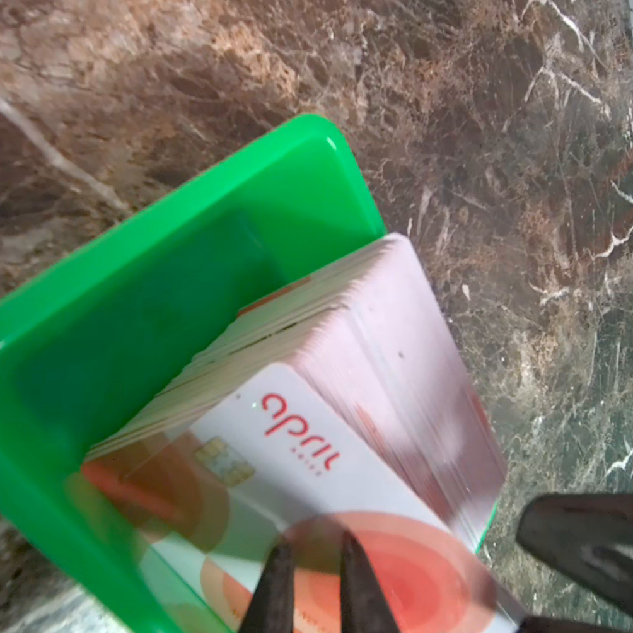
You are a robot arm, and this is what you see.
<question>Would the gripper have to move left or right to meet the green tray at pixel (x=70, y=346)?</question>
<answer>left</answer>
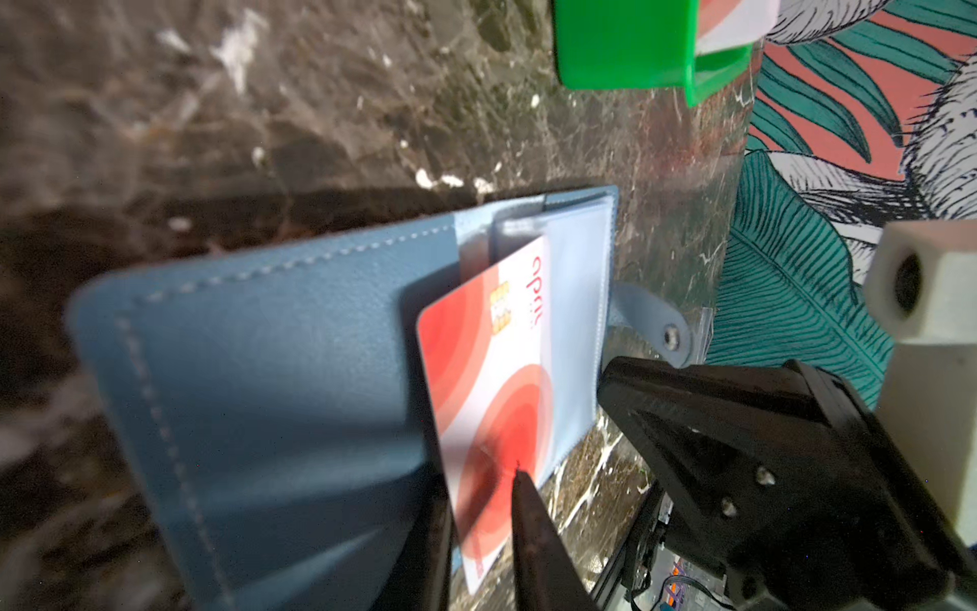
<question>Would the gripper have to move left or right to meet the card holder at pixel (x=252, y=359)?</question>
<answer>left</answer>
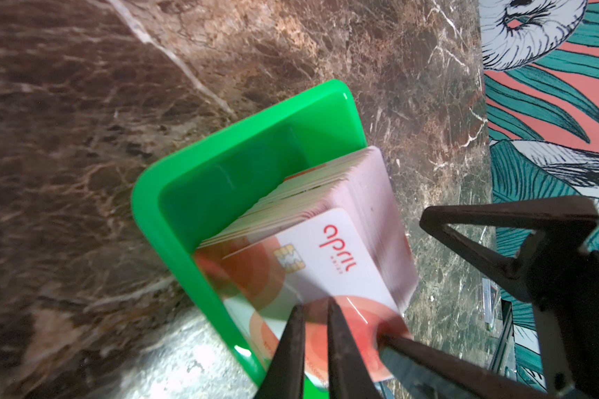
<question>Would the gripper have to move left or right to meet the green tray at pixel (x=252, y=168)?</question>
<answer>left</answer>
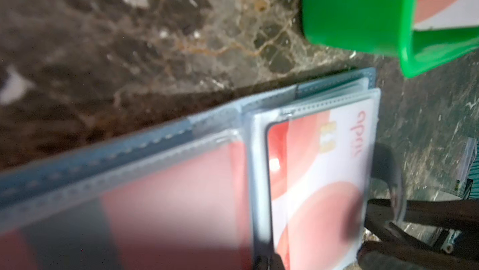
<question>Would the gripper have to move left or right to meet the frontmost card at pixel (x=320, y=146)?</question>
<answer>right</answer>
